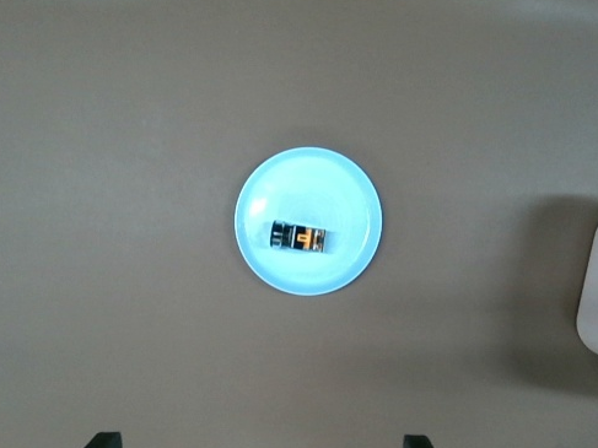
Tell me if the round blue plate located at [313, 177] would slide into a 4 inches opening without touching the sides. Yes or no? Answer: no
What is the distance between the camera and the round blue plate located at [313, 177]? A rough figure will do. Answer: 24 inches
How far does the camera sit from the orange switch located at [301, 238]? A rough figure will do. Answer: 23 inches
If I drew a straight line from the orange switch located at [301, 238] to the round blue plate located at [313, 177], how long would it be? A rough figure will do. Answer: 3 inches
